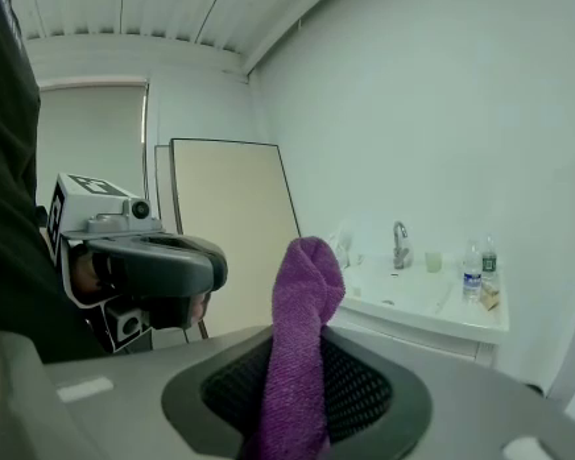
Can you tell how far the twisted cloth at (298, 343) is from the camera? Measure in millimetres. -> 89 millimeters or so.
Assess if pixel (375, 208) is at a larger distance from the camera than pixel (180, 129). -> no
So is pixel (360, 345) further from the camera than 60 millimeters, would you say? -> yes
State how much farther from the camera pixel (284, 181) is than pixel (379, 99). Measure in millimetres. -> Pixel (284, 181) is 789 millimeters farther back.
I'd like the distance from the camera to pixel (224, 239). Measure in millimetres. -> Roughly 1376 millimeters from the viewpoint.
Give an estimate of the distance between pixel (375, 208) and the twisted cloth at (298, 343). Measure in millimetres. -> Looks like 1158 millimeters.
